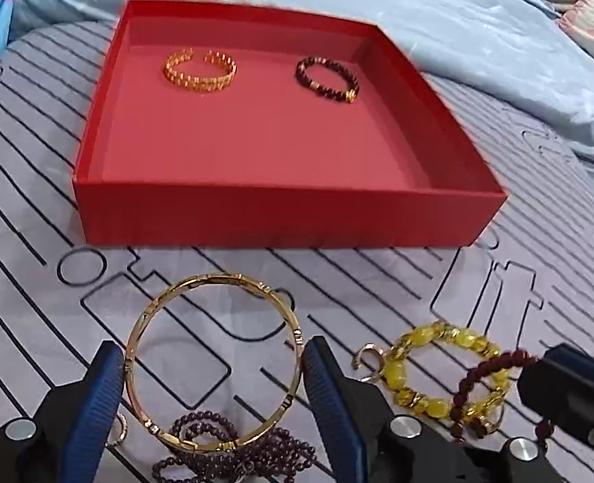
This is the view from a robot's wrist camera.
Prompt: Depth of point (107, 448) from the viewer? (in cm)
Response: 14.6 cm

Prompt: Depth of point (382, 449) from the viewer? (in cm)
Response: 7.7 cm

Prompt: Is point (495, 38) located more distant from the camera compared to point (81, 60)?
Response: yes

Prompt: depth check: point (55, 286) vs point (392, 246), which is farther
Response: point (392, 246)

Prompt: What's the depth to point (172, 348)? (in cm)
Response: 18.2 cm

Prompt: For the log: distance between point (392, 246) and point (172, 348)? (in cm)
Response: 14.1 cm

